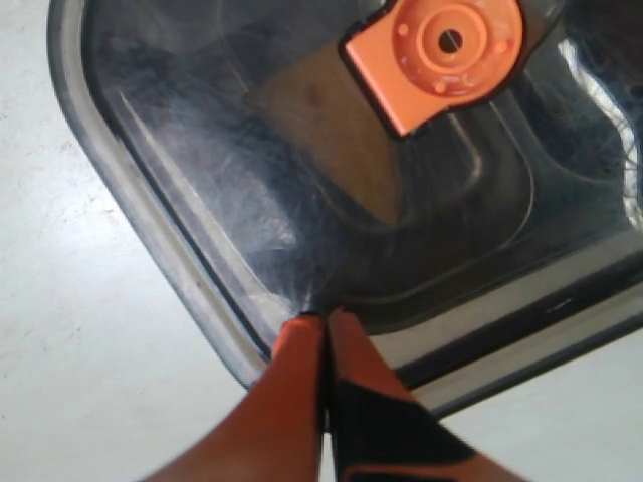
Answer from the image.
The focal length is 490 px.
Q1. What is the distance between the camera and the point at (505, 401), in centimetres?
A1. 22

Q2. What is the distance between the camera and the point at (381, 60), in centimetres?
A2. 10

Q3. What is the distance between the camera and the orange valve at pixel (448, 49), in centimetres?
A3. 11

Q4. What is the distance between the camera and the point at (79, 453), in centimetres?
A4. 28

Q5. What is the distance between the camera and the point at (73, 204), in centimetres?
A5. 23

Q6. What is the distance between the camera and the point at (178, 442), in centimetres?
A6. 26

